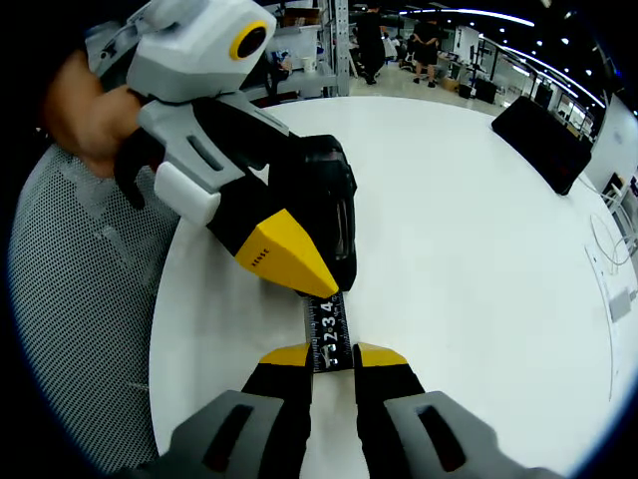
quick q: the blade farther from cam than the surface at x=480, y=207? Nope.
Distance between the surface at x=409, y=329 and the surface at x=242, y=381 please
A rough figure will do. 12 cm.
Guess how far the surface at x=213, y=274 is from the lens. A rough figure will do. 16 cm.
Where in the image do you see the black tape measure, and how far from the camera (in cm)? x=324, y=195, 10 cm
